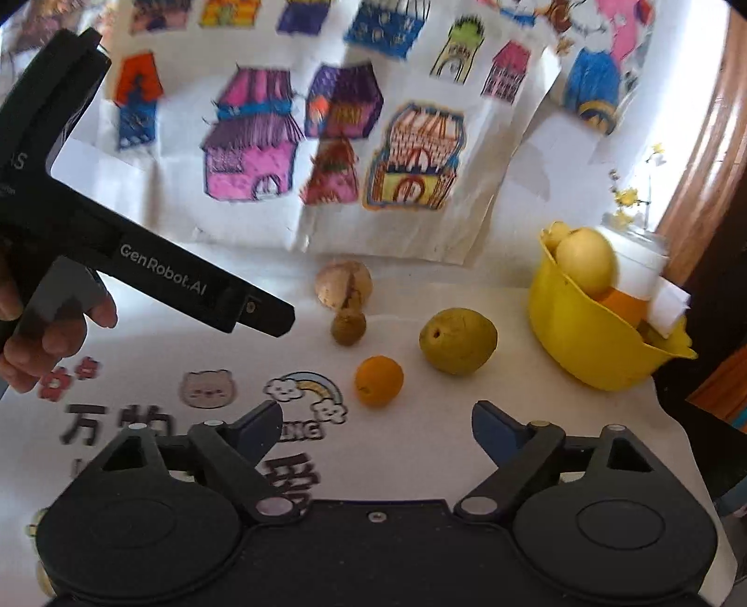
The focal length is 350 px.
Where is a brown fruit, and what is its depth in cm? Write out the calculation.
Pixel: (348, 325)
Endpoints: (340, 344), (357, 309)
Size in pixels = √((357 - 340)² + (344 - 309)²) = 39 px
Actual size ≈ 3.0 cm
Depth = focal length × actual size / size in pixels = 350 × 3.0 / 39 = 26.9 cm
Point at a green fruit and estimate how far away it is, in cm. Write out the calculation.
Pixel: (457, 340)
Endpoints: (430, 319), (486, 361)
Size in pixels = √((486 - 430)² + (361 - 319)²) = 70 px
Actual size ≈ 5.4 cm
Depth = focal length × actual size / size in pixels = 350 × 5.4 / 70 = 27.0 cm
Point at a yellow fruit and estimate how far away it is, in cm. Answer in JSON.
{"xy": [584, 256], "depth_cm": 24.4}
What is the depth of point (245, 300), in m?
0.136
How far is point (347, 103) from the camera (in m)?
0.224
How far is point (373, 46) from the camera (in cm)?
19.7
